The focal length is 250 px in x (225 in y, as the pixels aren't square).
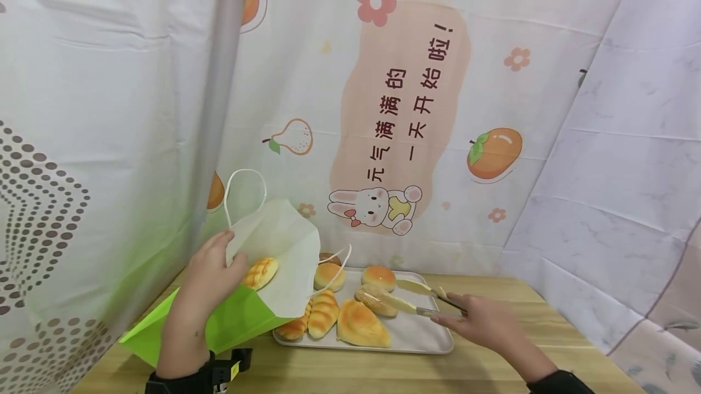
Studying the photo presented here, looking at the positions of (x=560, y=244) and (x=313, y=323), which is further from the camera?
(x=560, y=244)

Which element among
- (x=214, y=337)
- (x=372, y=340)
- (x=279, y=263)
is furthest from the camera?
(x=279, y=263)

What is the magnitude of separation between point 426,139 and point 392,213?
228mm

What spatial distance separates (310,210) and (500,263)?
59.3cm

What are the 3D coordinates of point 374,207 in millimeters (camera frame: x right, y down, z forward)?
(80, 32, 691)

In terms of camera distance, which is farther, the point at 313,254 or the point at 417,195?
the point at 417,195

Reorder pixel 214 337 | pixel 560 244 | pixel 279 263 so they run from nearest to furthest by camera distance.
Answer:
pixel 214 337
pixel 279 263
pixel 560 244

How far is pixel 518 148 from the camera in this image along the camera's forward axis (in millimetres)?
637

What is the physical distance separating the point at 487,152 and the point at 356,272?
0.49 metres

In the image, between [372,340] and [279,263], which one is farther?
[279,263]

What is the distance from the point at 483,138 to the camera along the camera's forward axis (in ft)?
2.06

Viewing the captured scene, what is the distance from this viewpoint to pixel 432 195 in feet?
2.21

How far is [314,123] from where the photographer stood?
1.942ft

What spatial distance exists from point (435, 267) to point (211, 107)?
75.2 cm

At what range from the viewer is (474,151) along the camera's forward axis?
641 mm

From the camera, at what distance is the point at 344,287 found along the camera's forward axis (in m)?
0.68

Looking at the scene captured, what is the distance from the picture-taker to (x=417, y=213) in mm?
696

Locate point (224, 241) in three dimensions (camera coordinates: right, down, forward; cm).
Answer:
(-17.7, 7.3, 37.3)

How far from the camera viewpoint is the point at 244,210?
66.2cm

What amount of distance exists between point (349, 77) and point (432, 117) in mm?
215

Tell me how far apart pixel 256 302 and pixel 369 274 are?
0.40 metres

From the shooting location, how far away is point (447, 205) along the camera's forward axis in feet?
2.25

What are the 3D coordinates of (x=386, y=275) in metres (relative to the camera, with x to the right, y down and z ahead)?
(0.108, 0.234, 0.680)
